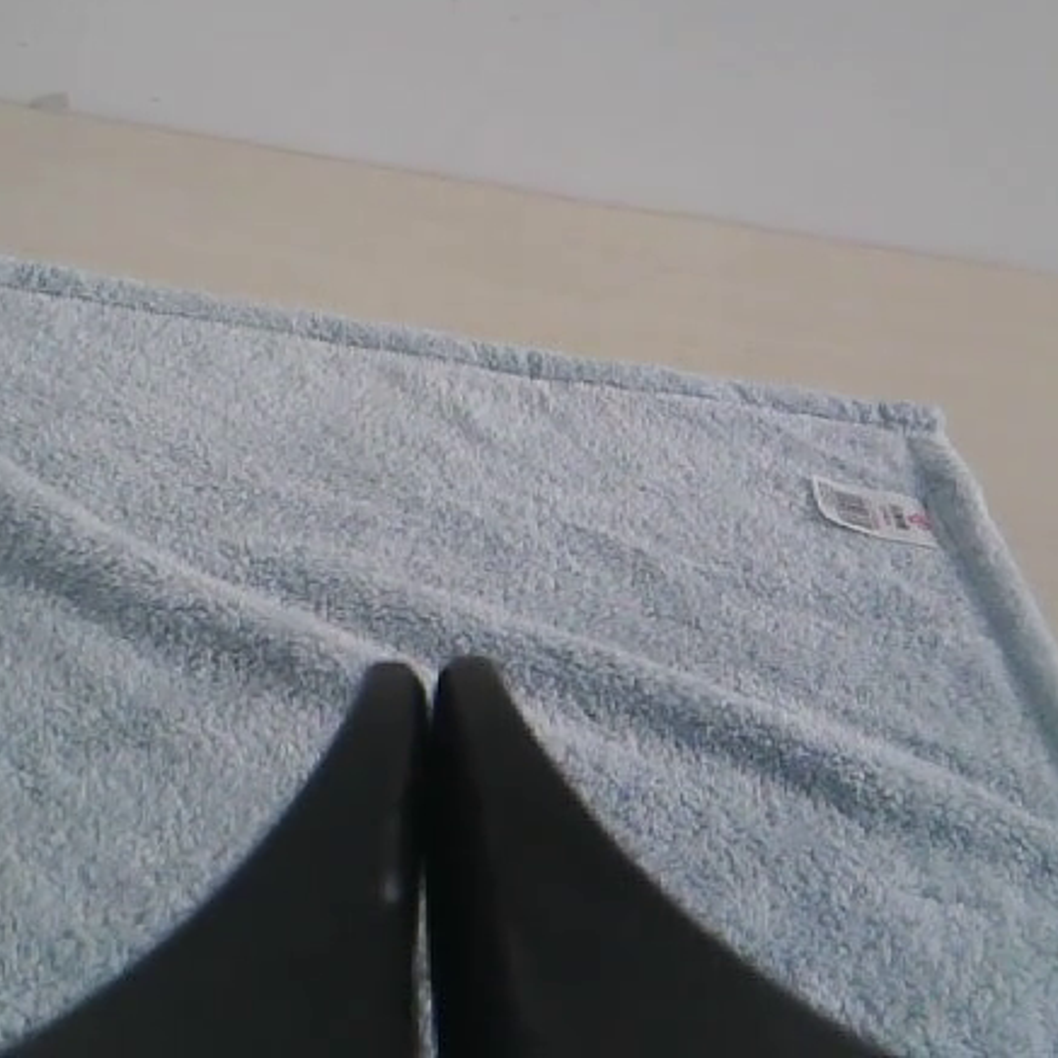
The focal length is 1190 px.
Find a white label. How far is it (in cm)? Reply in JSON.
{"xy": [867, 512], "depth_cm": 43.7}
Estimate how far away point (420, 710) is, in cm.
10.3
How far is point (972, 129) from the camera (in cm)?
61.6
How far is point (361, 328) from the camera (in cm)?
49.3
